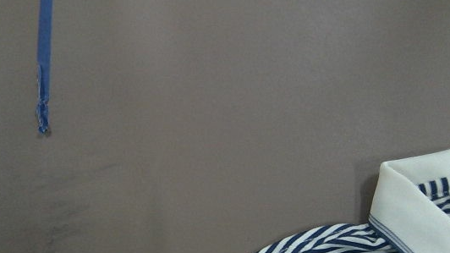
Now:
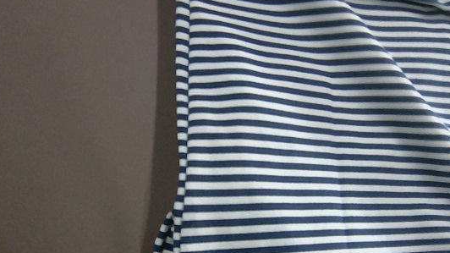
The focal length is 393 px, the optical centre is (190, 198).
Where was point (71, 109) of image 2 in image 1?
out of view
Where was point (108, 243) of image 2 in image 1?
out of view
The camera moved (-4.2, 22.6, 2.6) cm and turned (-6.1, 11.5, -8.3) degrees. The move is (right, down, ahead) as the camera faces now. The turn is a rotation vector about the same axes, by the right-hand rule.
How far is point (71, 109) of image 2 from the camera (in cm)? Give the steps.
In image 1: out of view, so can't triangulate
Depth by eye ≈ 17.9 cm
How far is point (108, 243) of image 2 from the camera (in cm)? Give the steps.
In image 1: out of view, so can't triangulate
Depth by eye ≈ 17.3 cm
